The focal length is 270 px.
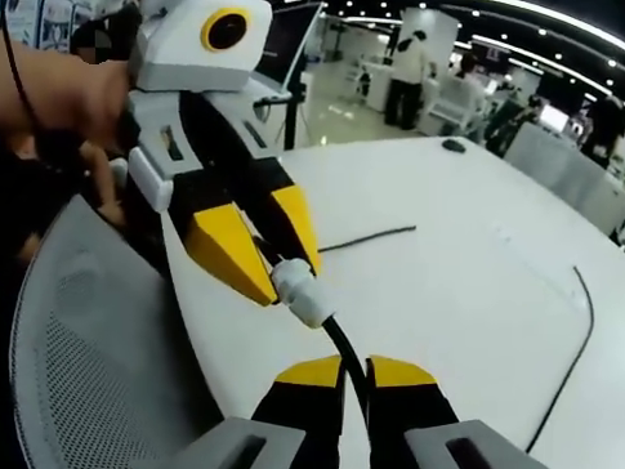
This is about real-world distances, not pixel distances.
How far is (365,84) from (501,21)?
3.233 m

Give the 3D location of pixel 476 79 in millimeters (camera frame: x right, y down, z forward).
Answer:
(1779, -1748, 2274)

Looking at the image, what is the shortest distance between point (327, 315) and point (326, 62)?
5.757 metres

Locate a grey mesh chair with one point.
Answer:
[90,394]

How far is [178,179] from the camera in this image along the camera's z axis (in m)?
0.107

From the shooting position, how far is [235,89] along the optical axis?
153 mm

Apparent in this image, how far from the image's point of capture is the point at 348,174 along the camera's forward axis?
0.606 metres

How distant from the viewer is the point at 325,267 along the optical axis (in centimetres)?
38.3

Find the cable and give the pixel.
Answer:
(343, 349)

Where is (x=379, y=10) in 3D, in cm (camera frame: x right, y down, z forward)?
(126.3, -479.0, 424.7)

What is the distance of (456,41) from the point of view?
410.8 centimetres

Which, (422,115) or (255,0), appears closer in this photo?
(255,0)

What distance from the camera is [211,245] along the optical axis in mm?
106

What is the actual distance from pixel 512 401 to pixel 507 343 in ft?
0.299

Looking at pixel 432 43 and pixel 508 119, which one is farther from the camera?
pixel 432 43

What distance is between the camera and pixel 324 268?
14.98 inches

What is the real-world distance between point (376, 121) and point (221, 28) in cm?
395.1

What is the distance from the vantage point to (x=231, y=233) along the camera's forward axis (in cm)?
10.9

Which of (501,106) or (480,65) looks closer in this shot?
(501,106)

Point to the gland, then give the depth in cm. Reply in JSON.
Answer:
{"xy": [298, 286], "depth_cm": 11.0}
